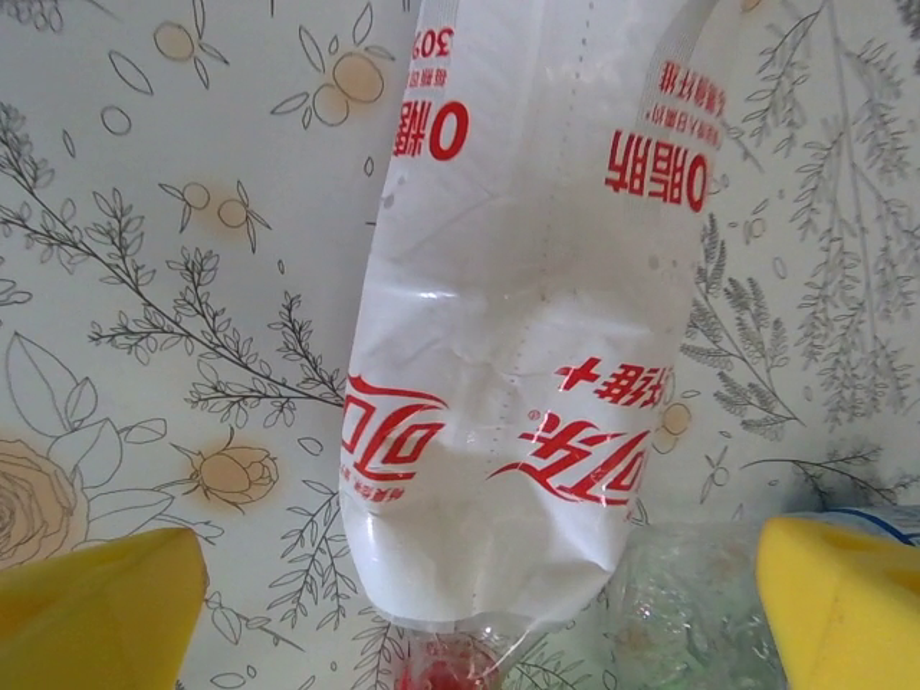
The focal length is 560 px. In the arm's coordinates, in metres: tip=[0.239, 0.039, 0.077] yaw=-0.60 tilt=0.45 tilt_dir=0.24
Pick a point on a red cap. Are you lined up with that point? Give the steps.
Red cap: pixel (439, 669)
Spot straight below the gripper: (431, 485)
Error right in the picture ≈ 0.009 m
Error up in the picture ≈ -0.073 m
Picture right, in the arm's axes = (cos(yaw), sin(yaw)) = (cos(-0.60), sin(-0.60)) = (0.825, -0.565)
Picture up, in the arm's axes = (-sin(yaw), cos(yaw)) = (0.565, 0.825)
Move = error right × picture right + error up × picture up = 0.009 × (0.825, -0.565) + (-0.073) × (0.565, 0.825) = (-0.034, -0.065) m
Goal = tip + move = (0.239, 0.039) + (-0.034, -0.065) = (0.205, -0.026) m
Distance to move = √((-0.034)² + (-0.065)²) = 0.073 m
Lined up (within 0.02 m)? 0.073 ≥ 0.02, so no
